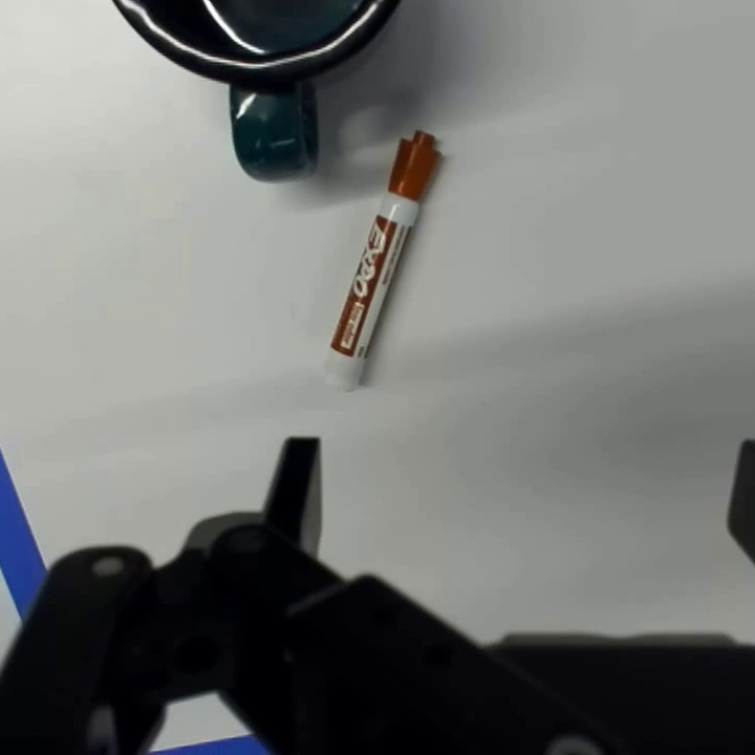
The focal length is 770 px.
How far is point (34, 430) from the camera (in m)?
0.392
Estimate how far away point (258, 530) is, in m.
0.118
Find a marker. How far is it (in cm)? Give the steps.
Pixel: (414, 164)
Edge pixels: (335, 386), (426, 133)
Size in the image = √((426 − 335)² + (386 − 133)²) = 269 px
True size ≈ 12.5 cm
Depth = focal length × true size ÷ size in the image = 770 × 12.5 ÷ 269 = 35.8 cm
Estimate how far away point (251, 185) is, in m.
0.352
